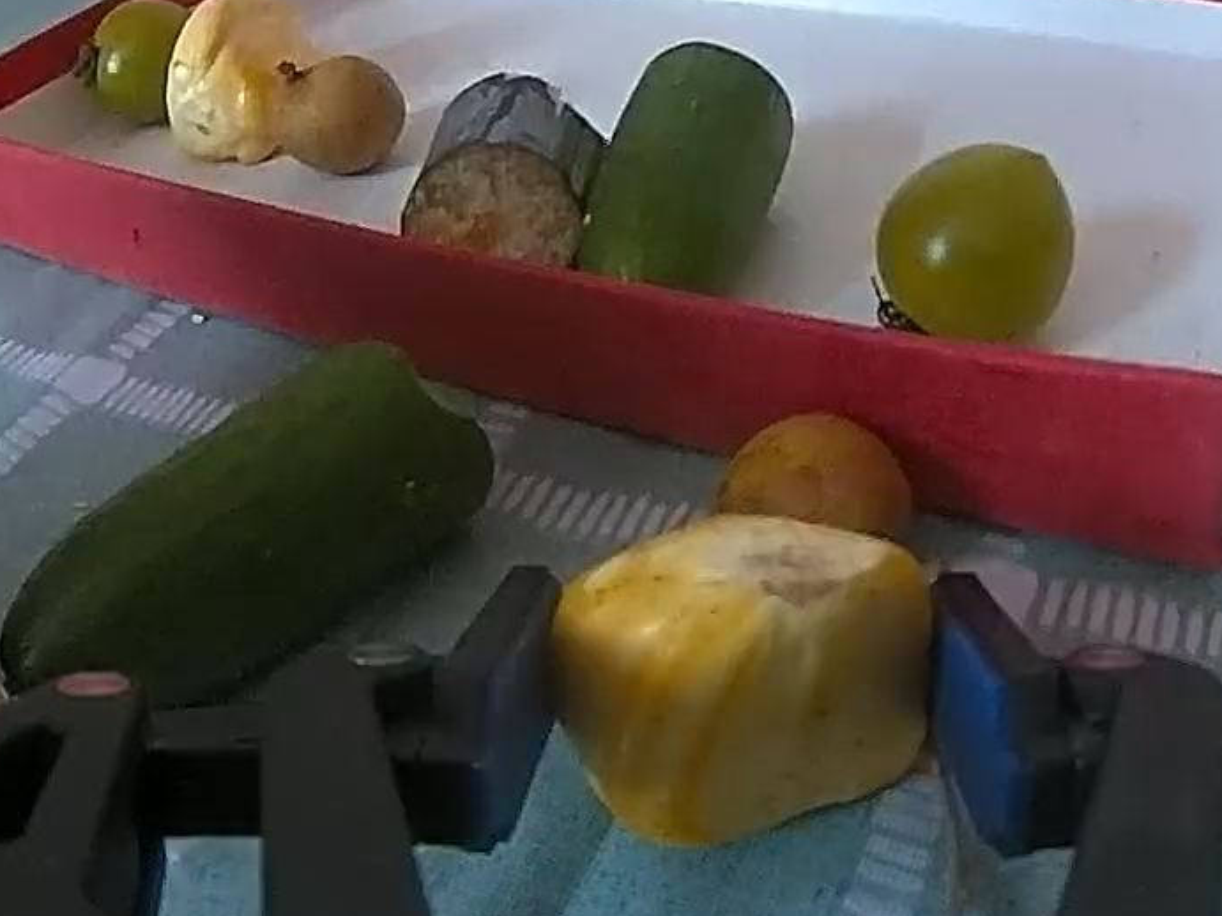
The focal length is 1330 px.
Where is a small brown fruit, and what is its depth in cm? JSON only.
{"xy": [814, 476], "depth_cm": 17.5}
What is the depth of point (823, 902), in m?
0.14
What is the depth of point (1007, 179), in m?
0.22
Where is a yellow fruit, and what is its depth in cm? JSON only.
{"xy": [748, 676], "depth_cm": 11.9}
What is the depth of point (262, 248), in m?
0.23
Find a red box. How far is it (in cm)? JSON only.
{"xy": [603, 361], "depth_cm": 20.7}
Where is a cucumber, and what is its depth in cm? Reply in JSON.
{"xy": [250, 519], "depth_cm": 17.2}
